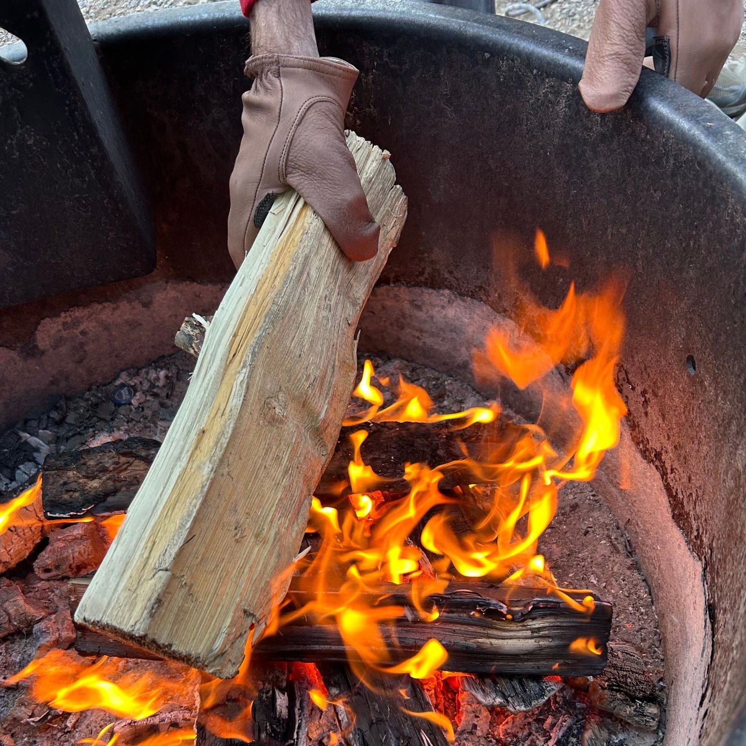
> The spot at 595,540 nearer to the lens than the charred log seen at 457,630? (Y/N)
N
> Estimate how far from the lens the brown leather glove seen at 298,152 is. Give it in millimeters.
roughly 803 mm
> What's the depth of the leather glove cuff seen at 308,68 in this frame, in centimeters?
roughly 83.9 cm
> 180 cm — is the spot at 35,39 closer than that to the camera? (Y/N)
Y
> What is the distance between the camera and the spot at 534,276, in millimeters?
roughly 1045 mm
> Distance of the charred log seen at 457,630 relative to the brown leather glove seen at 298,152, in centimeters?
roughly 40.6 cm
